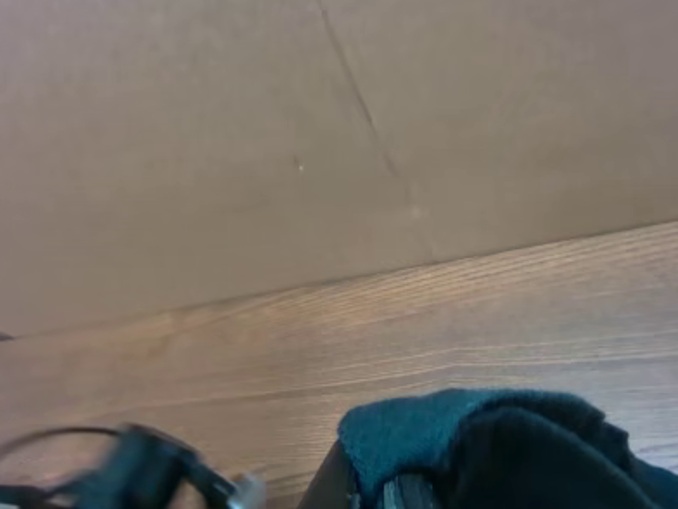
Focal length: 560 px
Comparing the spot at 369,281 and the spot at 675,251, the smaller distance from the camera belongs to the spot at 675,251.
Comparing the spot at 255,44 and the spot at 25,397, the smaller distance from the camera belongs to the spot at 255,44.
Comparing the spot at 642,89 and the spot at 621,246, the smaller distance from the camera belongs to the spot at 642,89.
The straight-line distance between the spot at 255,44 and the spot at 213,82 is 6.6 centimetres.
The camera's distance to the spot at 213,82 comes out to 57.3 centimetres.
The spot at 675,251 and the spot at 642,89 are 20.5 centimetres apart.
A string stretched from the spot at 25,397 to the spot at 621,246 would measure 95.0 centimetres.
